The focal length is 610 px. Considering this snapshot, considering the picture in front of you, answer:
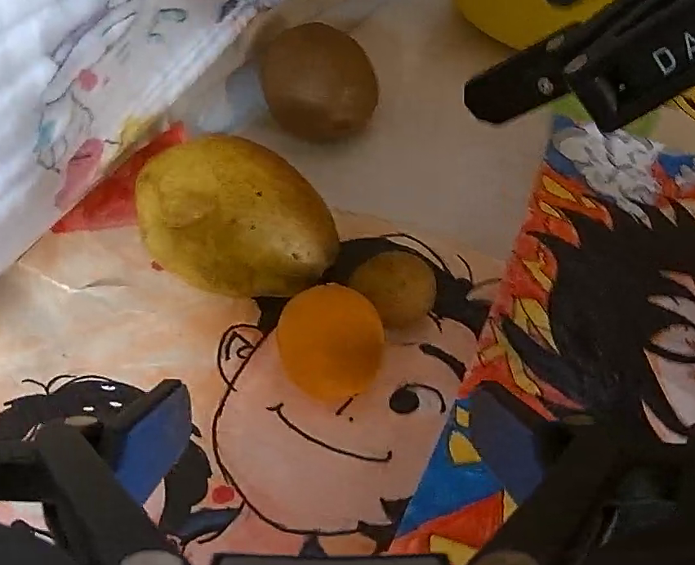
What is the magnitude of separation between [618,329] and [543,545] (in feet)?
0.538

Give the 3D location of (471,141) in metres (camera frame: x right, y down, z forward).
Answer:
(0.061, -0.068, 0.286)

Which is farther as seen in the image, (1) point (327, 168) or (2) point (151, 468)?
(1) point (327, 168)

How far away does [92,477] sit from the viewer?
0.256 ft

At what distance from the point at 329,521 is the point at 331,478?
0.013 meters

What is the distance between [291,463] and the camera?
0.171m

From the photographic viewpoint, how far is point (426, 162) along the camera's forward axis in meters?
0.273

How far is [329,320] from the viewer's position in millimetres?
175

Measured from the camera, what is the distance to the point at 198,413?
7.12 inches

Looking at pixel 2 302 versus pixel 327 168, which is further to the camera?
pixel 327 168

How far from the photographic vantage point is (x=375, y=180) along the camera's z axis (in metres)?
0.263

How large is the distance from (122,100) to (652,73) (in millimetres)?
153

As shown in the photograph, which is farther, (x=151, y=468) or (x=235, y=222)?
(x=235, y=222)

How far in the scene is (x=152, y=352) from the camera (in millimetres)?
194

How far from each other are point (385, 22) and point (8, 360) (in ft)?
1.011

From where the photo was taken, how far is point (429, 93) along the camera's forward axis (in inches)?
12.37

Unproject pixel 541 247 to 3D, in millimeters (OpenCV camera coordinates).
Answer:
(78, -14, 237)

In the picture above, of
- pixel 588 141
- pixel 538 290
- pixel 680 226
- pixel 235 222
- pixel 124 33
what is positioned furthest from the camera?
pixel 588 141

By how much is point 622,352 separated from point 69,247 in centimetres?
20.7

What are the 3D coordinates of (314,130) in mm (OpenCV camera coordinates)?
(-14, -68, 266)

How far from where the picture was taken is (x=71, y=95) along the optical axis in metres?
0.143

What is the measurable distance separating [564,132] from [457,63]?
8.1 centimetres

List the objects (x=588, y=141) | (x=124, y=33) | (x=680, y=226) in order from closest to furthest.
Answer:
1. (x=124, y=33)
2. (x=680, y=226)
3. (x=588, y=141)
